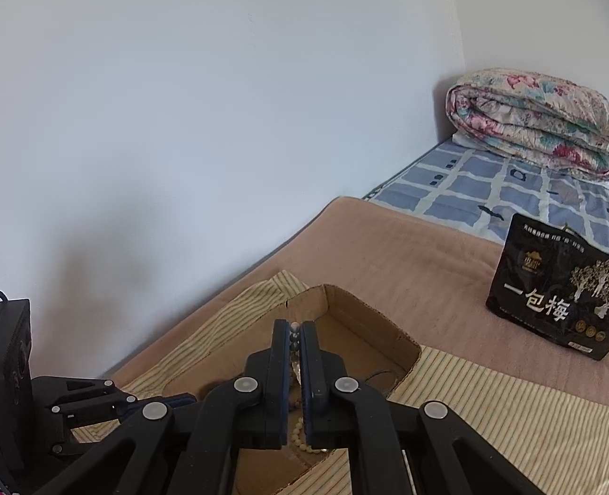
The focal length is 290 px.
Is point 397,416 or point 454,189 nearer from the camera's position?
point 397,416

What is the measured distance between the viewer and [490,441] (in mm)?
217

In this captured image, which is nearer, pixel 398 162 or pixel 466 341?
pixel 466 341

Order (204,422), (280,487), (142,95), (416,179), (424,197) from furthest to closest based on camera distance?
(416,179)
(424,197)
(142,95)
(280,487)
(204,422)

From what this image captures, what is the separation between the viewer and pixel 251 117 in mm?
444

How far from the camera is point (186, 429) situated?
6.0 cm

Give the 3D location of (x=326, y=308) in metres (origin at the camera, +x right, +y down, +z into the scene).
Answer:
(0.032, 0.087, 0.404)

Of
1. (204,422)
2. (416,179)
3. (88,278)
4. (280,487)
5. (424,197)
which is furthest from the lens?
(416,179)

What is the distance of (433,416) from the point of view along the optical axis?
6.2 centimetres

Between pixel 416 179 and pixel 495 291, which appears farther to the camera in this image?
pixel 416 179

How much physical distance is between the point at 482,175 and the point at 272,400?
90.7 centimetres

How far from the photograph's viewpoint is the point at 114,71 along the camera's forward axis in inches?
10.38

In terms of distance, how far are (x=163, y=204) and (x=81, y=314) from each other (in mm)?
216

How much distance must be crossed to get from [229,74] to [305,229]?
0.338 m

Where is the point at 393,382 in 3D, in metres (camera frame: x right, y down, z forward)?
(0.107, 0.159, 0.306)

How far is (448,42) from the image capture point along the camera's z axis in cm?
90.7

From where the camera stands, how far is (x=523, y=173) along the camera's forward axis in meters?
0.726

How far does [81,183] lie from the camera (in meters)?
0.289

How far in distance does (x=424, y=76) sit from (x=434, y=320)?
2.787ft

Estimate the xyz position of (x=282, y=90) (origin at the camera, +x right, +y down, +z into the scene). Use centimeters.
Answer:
(-3.7, -28.2, 46.6)

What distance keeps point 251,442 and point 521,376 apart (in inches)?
14.81

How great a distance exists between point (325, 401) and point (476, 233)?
1.875 ft

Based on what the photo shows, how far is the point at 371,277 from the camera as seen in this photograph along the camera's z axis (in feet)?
1.538
